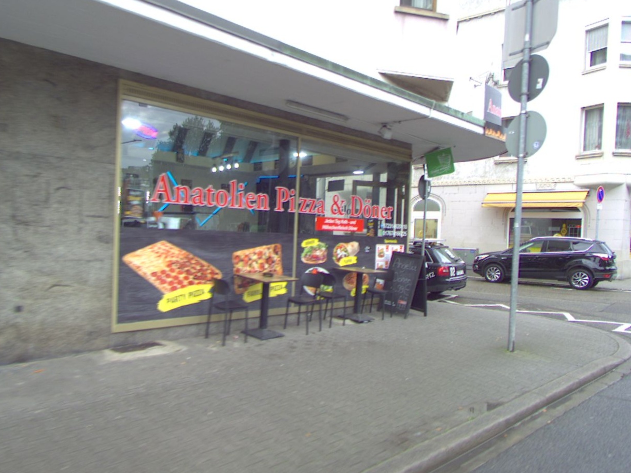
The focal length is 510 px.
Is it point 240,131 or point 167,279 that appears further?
point 240,131

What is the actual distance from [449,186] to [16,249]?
2363cm

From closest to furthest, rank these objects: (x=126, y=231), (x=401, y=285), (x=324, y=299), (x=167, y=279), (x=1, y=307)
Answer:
(x=1, y=307)
(x=126, y=231)
(x=167, y=279)
(x=324, y=299)
(x=401, y=285)

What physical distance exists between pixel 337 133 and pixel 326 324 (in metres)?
2.80

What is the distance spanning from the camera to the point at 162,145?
10.6 m

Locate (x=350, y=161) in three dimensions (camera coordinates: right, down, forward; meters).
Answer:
(0.64, -1.42, 10.33)

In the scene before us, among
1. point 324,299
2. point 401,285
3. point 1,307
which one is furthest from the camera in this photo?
point 401,285

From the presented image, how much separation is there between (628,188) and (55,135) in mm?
21934

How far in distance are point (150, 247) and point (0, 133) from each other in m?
1.92

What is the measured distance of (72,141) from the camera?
497 centimetres

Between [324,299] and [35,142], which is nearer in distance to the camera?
[35,142]

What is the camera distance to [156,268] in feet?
18.9

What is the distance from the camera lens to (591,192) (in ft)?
72.5

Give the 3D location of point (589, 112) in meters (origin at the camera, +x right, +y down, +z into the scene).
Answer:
(10.82, -4.76, 22.40)

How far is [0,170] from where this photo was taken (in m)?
4.46

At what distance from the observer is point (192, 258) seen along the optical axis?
241 inches

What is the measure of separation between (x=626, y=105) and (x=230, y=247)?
807 inches

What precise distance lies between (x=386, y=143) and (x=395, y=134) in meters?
0.22

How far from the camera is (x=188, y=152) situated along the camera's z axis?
11062 millimetres

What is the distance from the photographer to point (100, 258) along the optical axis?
5.27 metres

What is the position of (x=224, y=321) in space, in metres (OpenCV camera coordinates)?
(-1.18, 1.06, 6.50)

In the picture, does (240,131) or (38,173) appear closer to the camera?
(38,173)

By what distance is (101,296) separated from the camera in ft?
17.1
